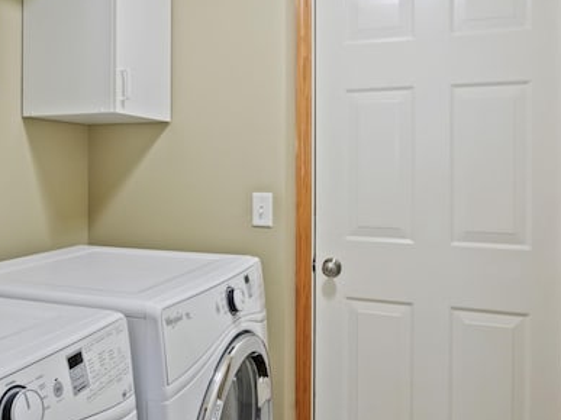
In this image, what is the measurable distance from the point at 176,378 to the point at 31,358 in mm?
404

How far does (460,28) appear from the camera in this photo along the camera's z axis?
6.64 ft

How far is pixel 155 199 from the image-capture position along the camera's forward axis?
7.10 ft

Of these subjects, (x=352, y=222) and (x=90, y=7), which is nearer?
(x=90, y=7)

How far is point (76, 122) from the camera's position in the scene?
2.10m

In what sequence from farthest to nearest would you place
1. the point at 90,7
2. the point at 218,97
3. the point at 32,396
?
the point at 218,97 > the point at 90,7 > the point at 32,396

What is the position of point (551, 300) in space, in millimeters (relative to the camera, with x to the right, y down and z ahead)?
(893, 306, 1948)

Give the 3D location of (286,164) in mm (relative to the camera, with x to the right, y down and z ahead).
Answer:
(16, -163, 2047)

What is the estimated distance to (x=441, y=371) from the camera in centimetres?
204

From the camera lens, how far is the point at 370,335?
2112 millimetres

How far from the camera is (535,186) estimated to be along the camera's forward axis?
6.43 feet

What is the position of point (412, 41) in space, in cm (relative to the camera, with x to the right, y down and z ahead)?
(45, -59, 206)

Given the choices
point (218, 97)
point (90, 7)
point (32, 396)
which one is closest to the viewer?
point (32, 396)

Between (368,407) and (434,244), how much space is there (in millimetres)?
661

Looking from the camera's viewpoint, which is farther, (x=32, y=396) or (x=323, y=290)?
(x=323, y=290)

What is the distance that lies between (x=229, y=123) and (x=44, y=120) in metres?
0.67

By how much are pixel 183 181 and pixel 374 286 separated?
0.82m

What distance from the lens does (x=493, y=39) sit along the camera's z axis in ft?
6.53

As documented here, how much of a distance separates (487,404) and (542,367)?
22 centimetres

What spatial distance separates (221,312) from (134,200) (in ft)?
3.01

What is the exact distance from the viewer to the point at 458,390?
79.9 inches

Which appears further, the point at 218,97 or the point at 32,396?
the point at 218,97

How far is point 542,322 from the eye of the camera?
1.95 metres
